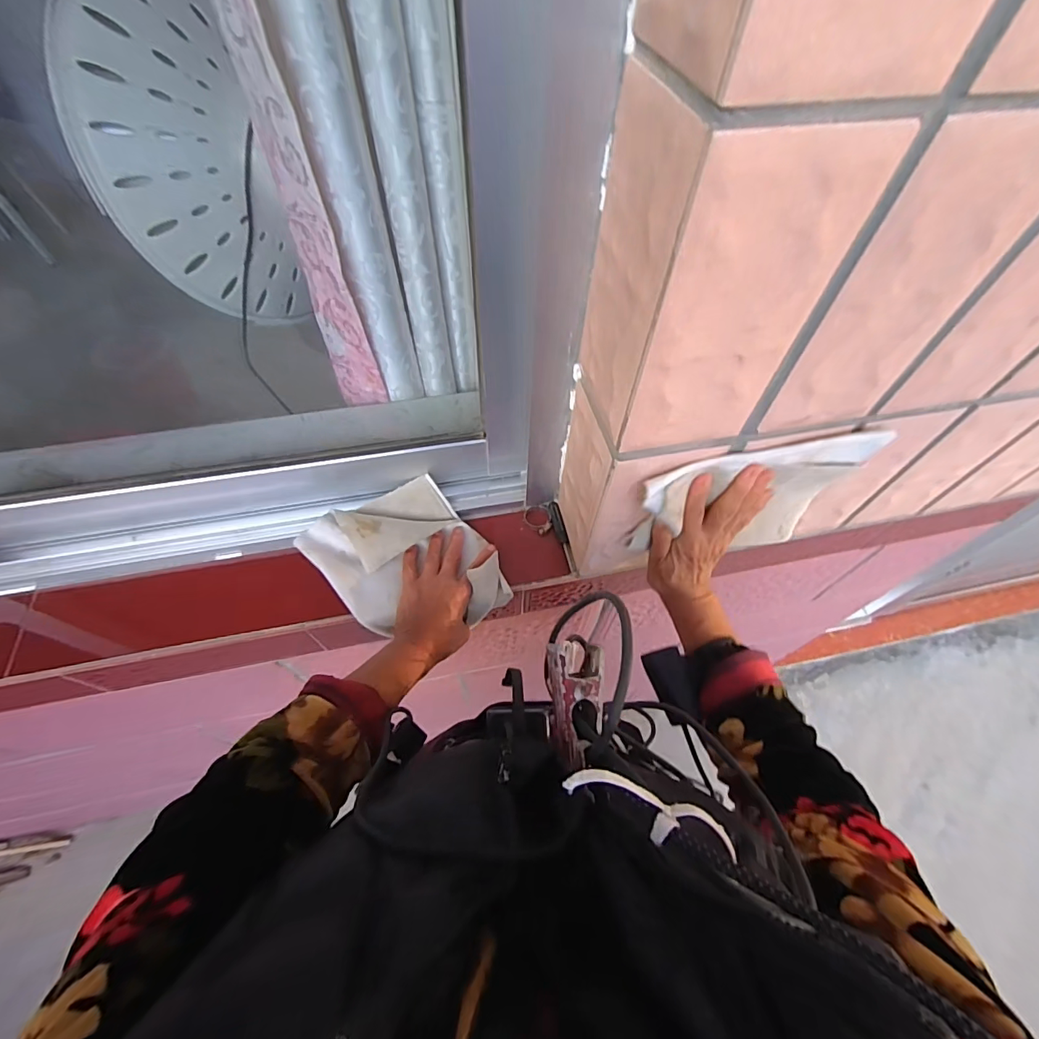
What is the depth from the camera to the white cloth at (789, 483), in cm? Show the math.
Edge pixels: (642, 485), (893, 439)
True span parallel to the image plane ~ 24.2 cm
Span in pixels = sqrt((893 - 642)**2 + (485 - 439)**2) = 255 px
Focal length ~ 470 px
Distance from the camera = focal length * true span / span in pixels = 470 * 24.2 / 255 = 44.6 cm
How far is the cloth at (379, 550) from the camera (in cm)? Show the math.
Edge pixels: (367, 502), (472, 627)
True span parallel to the image plane ~ 18.3 cm
Span in pixels = sqrt((472 - 367)**2 + (627 - 502)**2) = 163 px
Distance from the camera = focal length * true span / span in pixels = 470 * 18.3 / 163 = 52.8 cm
